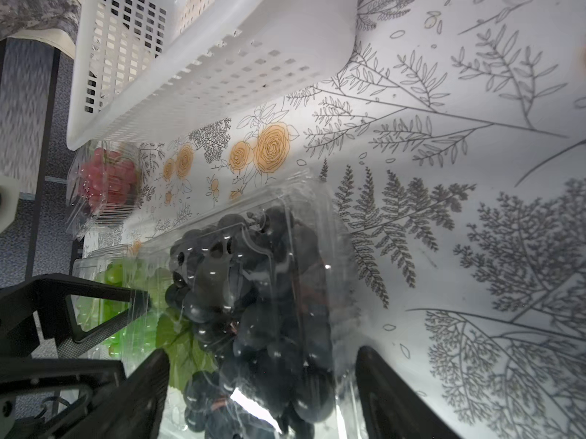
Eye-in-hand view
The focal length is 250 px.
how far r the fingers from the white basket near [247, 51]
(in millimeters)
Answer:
About 137 millimetres.
